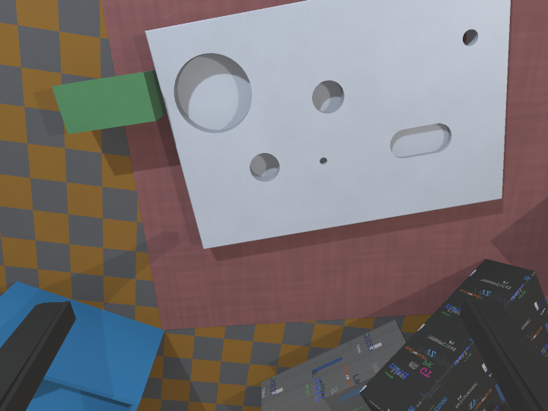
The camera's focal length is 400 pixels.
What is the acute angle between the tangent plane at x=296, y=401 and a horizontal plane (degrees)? Around 90 deg
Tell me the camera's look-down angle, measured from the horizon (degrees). Around 68 deg
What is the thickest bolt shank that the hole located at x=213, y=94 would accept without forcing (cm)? Around 3.9 cm
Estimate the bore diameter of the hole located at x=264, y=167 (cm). Around 1.6 cm
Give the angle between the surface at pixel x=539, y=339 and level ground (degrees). Around 28 deg
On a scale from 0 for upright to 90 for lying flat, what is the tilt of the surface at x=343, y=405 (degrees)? Around 90 deg
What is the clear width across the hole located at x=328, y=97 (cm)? Around 1.6 cm
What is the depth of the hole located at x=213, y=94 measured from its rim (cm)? Around 1.0 cm
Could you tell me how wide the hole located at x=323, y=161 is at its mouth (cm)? Around 0.4 cm
